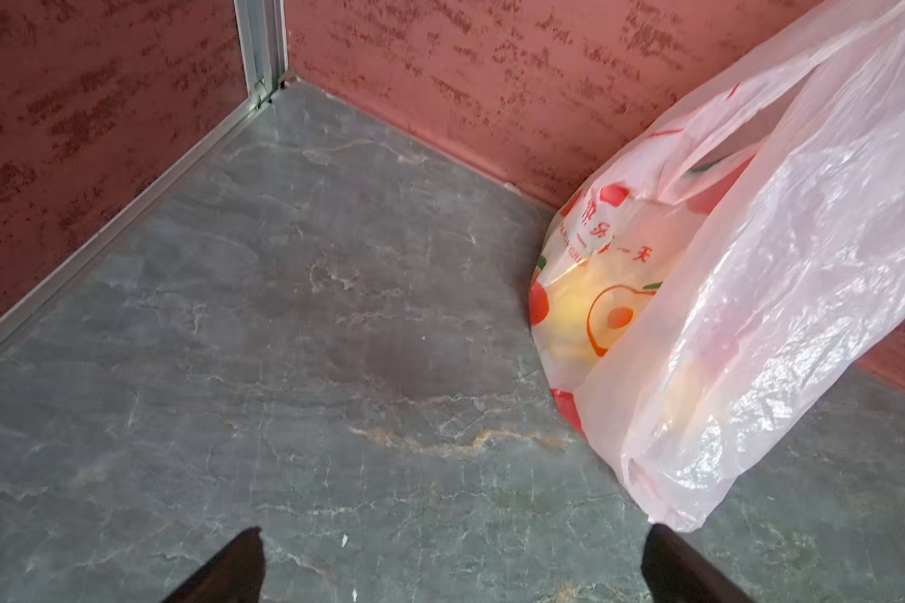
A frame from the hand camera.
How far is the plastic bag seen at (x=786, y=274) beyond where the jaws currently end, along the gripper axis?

~153 mm

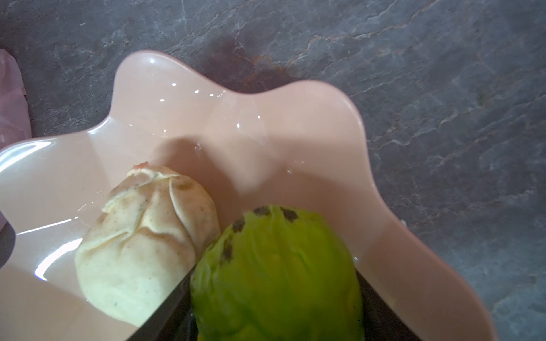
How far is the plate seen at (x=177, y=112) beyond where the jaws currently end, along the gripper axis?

~54 mm

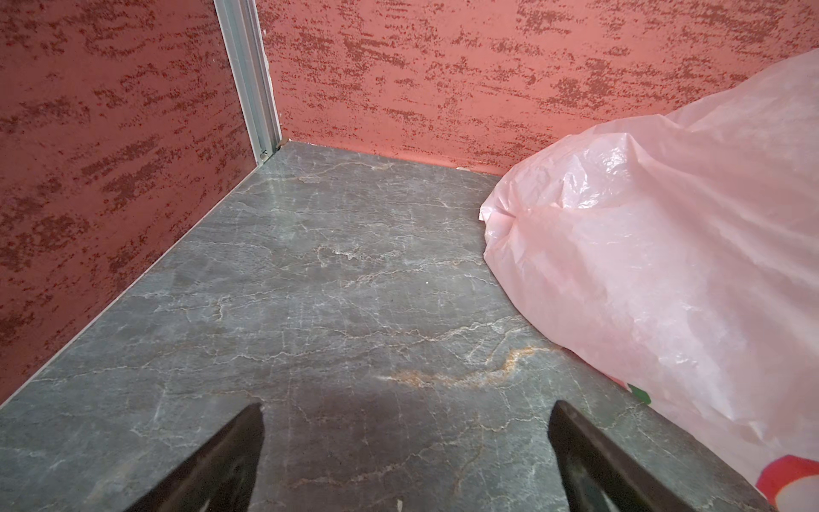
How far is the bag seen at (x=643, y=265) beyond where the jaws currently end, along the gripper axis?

~93 mm

